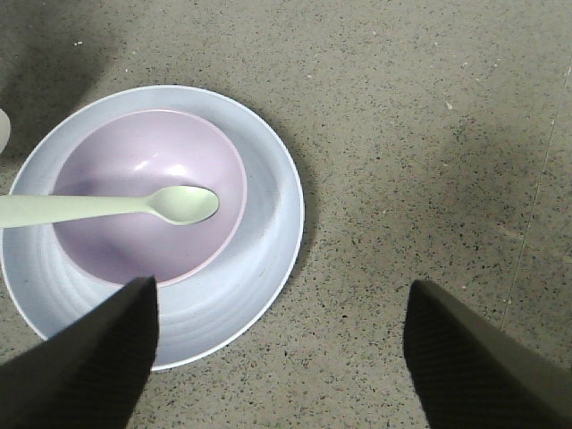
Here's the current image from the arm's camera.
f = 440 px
**Question:** how much further does the gripper need to advance to be level with the bowl at pixel [147, 151]
Measure in centimetres. Answer in JSON.
**Answer:** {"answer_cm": 24}

**Question:** Is the plate at pixel [209, 307] less than 9cm away from the gripper tips or not? Answer in JSON.
**Answer:** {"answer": false}

**Question:** Which way is the bowl at pixel [147, 151] from the gripper, left or right? Answer in JSON.
**Answer:** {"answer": "left"}

